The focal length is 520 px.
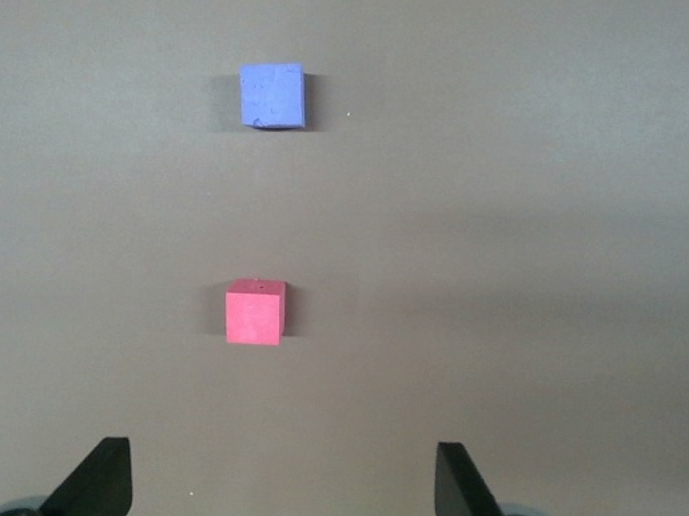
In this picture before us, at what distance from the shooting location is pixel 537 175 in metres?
0.601

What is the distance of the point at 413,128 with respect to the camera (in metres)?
0.588

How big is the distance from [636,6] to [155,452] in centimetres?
77.1

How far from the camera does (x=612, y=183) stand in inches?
23.80

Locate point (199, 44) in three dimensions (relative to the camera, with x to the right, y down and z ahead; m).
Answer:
(-0.159, -0.234, 0.565)

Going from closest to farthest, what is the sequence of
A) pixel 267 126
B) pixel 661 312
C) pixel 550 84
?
pixel 267 126 < pixel 550 84 < pixel 661 312

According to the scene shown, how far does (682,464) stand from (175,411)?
659 mm

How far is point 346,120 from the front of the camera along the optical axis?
585 millimetres

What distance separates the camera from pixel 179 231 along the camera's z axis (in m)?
0.605

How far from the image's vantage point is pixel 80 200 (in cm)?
59.5

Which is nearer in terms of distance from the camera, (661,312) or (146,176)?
(146,176)

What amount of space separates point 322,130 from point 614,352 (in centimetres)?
44.5

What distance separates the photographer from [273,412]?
2.145 ft

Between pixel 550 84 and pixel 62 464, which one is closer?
pixel 550 84

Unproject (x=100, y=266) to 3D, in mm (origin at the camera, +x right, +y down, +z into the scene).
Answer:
(-296, 10, 611)

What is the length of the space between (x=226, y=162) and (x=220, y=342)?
220mm

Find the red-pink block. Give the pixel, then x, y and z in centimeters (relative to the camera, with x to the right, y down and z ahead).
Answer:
[257,312], at (-9.7, 6.1, 56.7)

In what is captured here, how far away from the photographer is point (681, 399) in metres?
0.659
